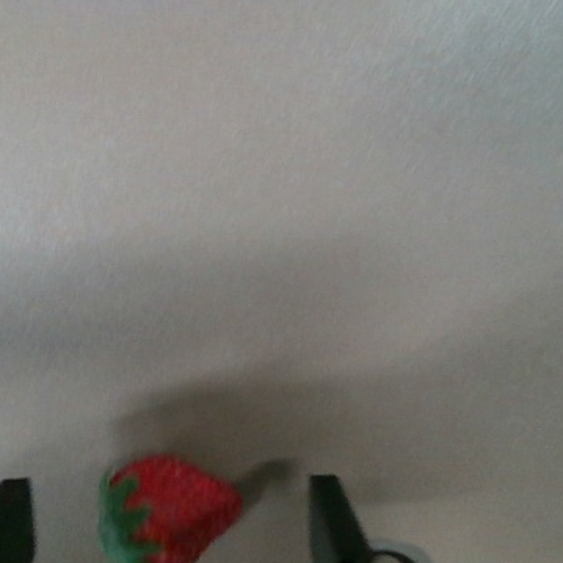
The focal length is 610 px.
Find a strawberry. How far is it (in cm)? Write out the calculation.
Position in the image: (163, 508)
Edge pixels: (110, 559), (200, 469)
Size in pixels = √((200 - 110)² + (559 - 469)²) = 127 px
Actual size ≈ 3.4 cm
Distance from the camera = focal length × actual size / size in pixels = 610 × 3.4 / 127 = 16.3 cm
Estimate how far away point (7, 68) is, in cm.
17.0
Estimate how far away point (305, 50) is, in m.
0.15
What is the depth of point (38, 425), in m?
0.19
